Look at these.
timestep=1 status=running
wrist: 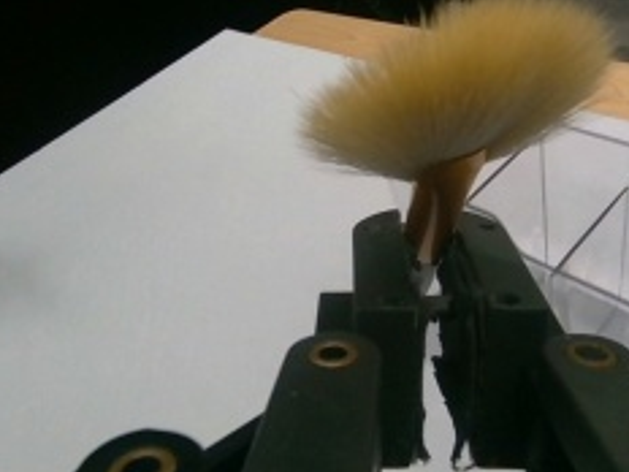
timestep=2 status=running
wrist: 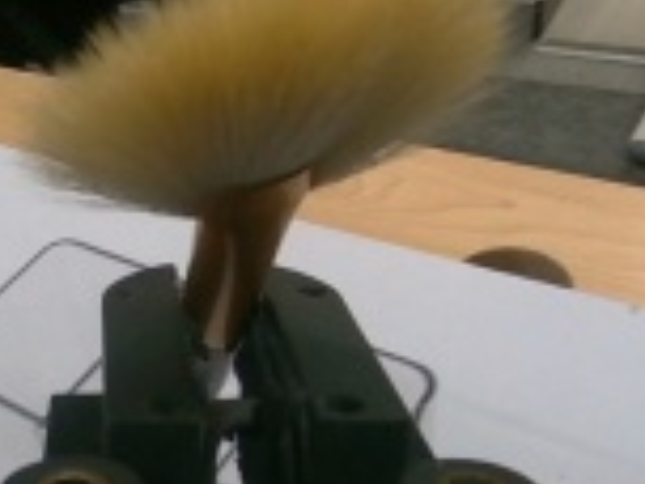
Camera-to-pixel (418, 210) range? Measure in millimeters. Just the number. 473
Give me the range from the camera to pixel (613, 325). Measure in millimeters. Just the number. 378
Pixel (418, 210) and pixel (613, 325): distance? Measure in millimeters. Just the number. 123
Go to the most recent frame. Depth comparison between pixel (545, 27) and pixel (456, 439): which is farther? pixel (545, 27)
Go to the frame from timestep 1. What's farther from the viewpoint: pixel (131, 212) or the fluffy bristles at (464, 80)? pixel (131, 212)
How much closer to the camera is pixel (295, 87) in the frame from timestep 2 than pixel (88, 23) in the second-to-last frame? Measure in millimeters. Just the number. 1022
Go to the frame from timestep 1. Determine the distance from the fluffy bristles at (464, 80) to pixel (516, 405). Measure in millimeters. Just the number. 44
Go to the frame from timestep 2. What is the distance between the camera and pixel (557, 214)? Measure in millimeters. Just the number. 464
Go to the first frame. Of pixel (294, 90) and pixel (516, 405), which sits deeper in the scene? pixel (294, 90)
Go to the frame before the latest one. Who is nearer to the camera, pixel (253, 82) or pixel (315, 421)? pixel (315, 421)
